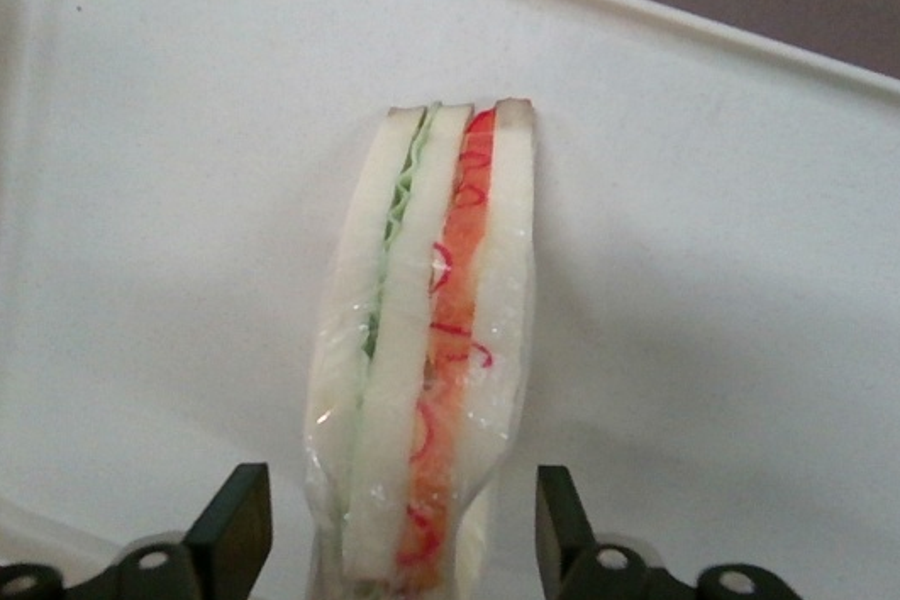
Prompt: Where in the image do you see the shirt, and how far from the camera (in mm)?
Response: Not found

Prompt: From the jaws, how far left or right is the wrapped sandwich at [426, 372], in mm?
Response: 6 mm right

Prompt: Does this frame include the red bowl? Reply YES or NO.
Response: NO

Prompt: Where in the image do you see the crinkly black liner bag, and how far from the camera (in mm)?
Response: Not visible

